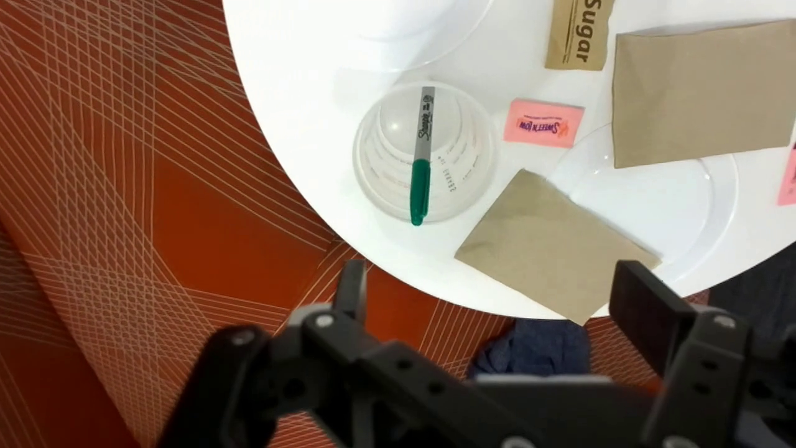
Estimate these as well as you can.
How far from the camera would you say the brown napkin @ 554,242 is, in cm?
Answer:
43.4
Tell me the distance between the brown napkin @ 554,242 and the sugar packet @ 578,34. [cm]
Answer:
18.2
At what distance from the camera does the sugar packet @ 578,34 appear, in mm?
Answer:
357
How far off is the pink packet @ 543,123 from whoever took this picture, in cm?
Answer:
38.8
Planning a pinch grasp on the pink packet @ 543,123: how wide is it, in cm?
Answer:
3.6
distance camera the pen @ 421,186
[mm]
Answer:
299
